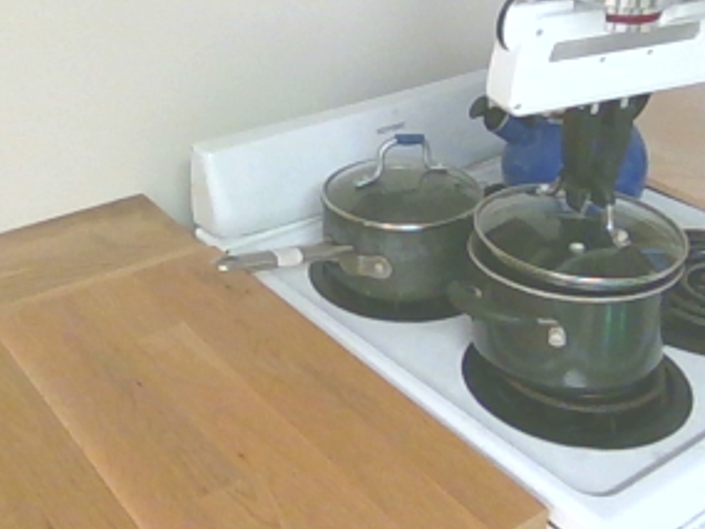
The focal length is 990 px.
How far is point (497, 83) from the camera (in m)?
0.721
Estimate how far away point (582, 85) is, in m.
0.729
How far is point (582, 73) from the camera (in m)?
0.724
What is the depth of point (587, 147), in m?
0.765
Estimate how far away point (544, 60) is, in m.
0.708
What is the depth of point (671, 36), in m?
0.743
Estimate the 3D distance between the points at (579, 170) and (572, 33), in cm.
12.7
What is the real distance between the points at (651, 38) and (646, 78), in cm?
3.0
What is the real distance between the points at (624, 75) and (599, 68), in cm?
2.6
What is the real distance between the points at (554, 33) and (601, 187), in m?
0.156
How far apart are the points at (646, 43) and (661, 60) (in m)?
0.021
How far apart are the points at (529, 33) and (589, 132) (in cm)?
11.5
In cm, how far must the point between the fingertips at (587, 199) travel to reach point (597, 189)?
1.3
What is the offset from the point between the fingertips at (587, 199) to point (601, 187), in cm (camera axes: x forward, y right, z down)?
-1.5, 0.6, -1.0
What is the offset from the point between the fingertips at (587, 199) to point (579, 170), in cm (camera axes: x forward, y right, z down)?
-2.2, -1.4, -2.4
